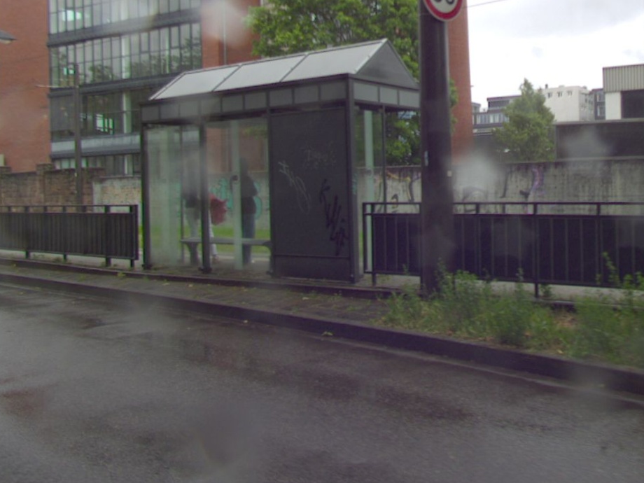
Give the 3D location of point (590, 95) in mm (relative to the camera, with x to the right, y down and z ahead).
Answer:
(8912, -4679, 21936)

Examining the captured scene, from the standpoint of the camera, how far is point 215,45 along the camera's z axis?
36.8 metres

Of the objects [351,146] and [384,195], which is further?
[384,195]

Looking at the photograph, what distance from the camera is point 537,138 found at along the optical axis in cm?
4930

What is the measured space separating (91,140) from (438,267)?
38.6m

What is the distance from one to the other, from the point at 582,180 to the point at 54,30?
3797 centimetres

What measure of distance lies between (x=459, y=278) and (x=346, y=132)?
281 cm

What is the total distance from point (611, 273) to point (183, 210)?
23.7 ft

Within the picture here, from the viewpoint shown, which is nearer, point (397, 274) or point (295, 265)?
point (397, 274)

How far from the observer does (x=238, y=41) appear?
125 ft

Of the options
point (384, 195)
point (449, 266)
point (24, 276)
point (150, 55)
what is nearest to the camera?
point (449, 266)

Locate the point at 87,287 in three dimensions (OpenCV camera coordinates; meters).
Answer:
(-3.43, 0.64, 11.23)

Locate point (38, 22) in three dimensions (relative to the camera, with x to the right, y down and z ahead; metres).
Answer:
(-17.04, -13.08, 44.77)

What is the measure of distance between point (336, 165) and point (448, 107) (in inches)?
81.9

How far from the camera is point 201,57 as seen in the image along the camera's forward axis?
37341mm

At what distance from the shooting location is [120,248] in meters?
12.0

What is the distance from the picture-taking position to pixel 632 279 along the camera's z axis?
18.3 feet

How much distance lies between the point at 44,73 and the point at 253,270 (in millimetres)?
39417

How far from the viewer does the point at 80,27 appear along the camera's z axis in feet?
139

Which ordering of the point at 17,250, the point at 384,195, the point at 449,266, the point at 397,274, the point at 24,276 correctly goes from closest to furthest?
the point at 449,266, the point at 397,274, the point at 384,195, the point at 24,276, the point at 17,250

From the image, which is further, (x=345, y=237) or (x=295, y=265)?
(x=295, y=265)

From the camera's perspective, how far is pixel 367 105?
34.2 feet

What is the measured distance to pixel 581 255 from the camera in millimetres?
6874
